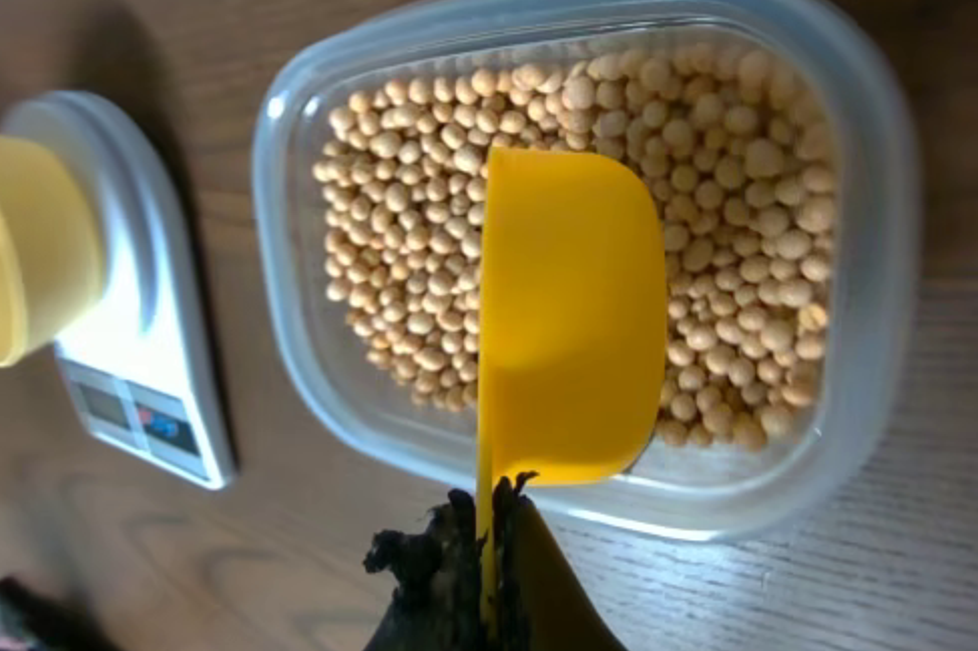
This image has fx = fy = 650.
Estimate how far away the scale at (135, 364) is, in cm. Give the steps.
Real size ≈ 22.0 cm
Edge pixels: (72, 91), (164, 468)
Apparent size = √((164 − 72)² + (468 − 91)²) = 388 px
Distance from the camera = focal length × real size ÷ apparent size = 650 × 22.0 ÷ 388 = 36.9 cm
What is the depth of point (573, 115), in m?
0.147
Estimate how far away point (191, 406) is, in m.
0.351
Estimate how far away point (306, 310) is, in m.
0.201
